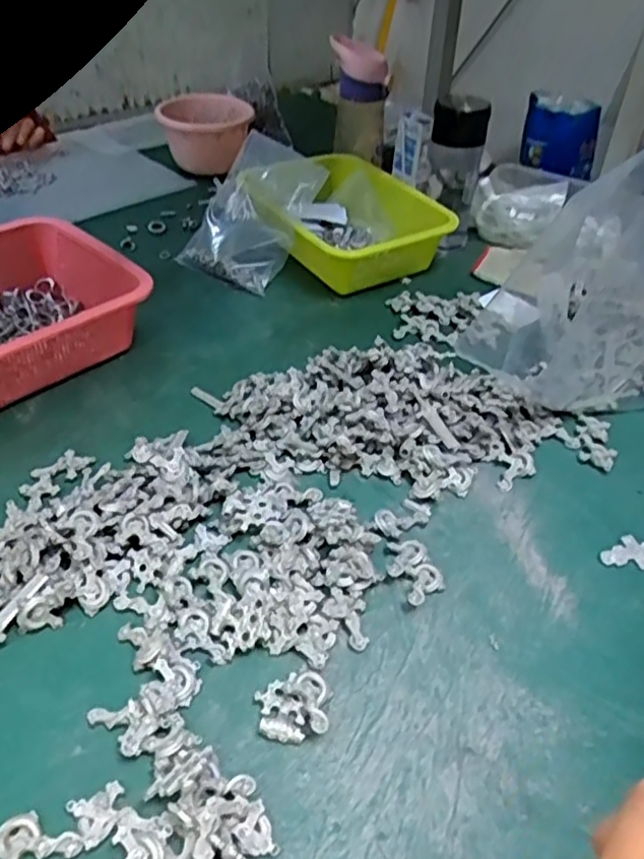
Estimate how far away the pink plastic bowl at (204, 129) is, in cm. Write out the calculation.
Edge pixels: (154, 115), (254, 115)
Actual span ≈ 15.5 cm
Apparent span = 254 − 154 = 100 px
Focal length ≈ 670 px
Depth = focal length × actual span ÷ apparent span = 670 × 15.5 ÷ 100 = 103.8 cm
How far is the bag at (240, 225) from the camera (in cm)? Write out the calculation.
Edge pixels: (292, 148), (217, 277)
Actual span ≈ 18.9 cm
Apparent span = √((292 − 217)² + (277 − 148)²) = 149 px
Depth = focal length × actual span ÷ apparent span = 670 × 18.9 ÷ 149 = 85.0 cm
